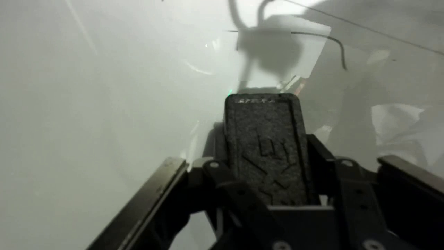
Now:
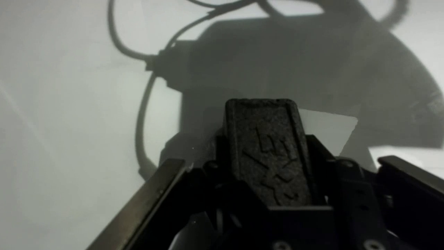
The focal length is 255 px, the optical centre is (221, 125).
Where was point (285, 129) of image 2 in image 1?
moved
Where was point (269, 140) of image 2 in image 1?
moved
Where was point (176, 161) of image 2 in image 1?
on the gripper
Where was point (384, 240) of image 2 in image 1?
on the gripper
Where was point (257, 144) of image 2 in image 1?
moved
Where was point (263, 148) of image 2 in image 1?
moved
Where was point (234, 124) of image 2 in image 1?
moved
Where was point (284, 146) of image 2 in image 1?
moved
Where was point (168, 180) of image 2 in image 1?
on the gripper
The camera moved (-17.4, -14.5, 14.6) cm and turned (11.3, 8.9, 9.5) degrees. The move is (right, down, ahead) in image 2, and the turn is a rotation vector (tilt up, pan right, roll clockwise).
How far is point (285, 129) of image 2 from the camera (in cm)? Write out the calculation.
Match in image 1: it moved, so can't triangulate
Depth by eye ~ 15.8 cm
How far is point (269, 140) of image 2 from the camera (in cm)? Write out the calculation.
Match in image 1: it moved, so can't triangulate
Depth by eye ~ 15.2 cm
